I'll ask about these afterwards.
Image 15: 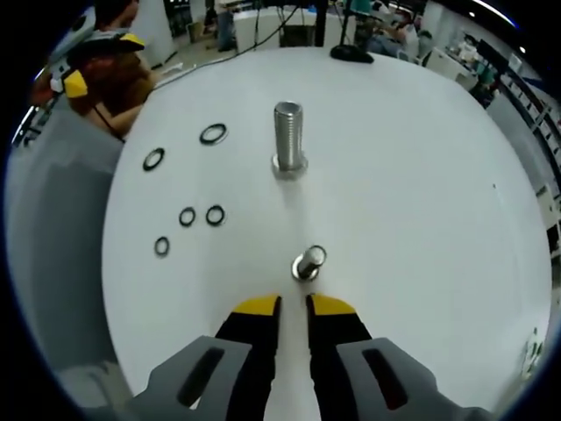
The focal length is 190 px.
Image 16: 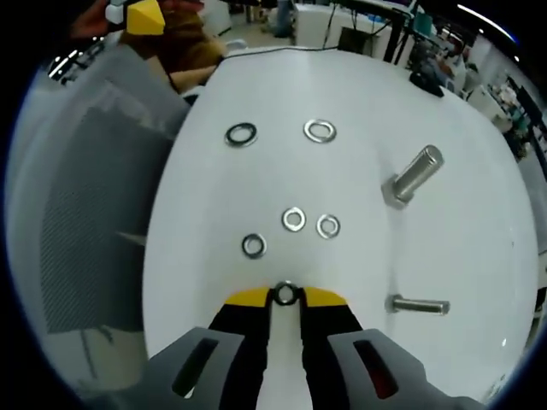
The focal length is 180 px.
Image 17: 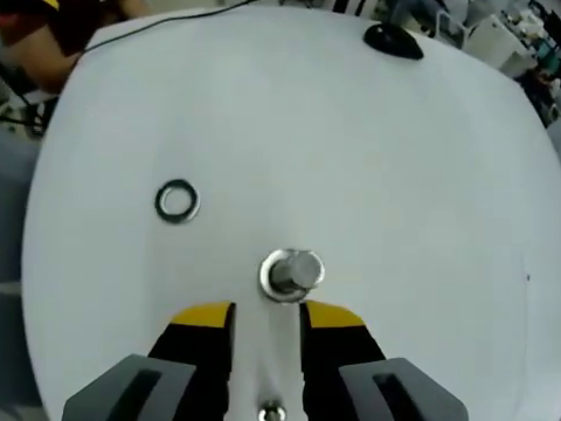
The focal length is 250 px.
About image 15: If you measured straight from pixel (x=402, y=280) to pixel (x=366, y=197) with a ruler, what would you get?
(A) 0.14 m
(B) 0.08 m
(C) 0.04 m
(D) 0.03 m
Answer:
B
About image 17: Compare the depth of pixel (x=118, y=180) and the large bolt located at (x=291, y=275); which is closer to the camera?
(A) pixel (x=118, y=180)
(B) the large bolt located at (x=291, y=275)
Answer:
B
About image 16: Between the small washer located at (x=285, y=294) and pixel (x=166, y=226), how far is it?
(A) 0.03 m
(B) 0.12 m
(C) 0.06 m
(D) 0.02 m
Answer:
B
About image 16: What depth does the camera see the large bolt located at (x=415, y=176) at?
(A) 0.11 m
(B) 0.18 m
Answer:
A
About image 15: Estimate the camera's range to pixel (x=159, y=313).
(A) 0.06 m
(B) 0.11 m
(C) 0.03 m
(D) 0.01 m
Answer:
B
